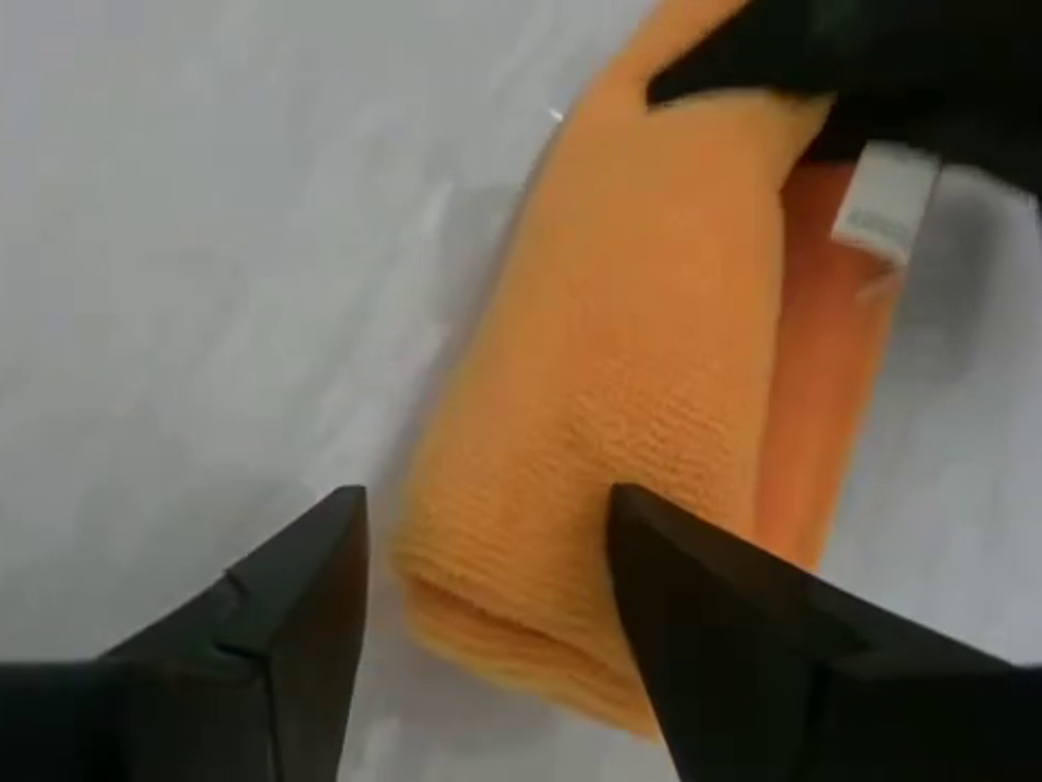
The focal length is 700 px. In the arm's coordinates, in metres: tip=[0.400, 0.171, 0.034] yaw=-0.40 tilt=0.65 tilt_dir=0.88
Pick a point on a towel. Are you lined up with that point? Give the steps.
Towel: pixel (650, 413)
Where the gripper would land if it went straight down: (483, 514)
Gap right in the image ≈ 0.028 m
Gap up in the image ≈ 0.017 m
Image right, in the arm's axes = (cos(yaw), sin(yaw)) = (cos(-0.40), sin(-0.40)) = (0.921, -0.389)
Image up, in the arm's axes = (-sin(yaw), cos(yaw)) = (0.389, 0.921)
Move = gap right · image right + gap up · image up = 0.028 · (0.921, -0.389) + 0.017 · (0.389, 0.921) = (0.032, 0.005) m
Target = tip + move = (0.400, 0.171) + (0.032, 0.005) = (0.432, 0.176) m
Distance to move = √(0.032² + 0.005²) = 0.032 m
Lined up (within 0.02 m)? 0.032 ≥ 0.02, so no
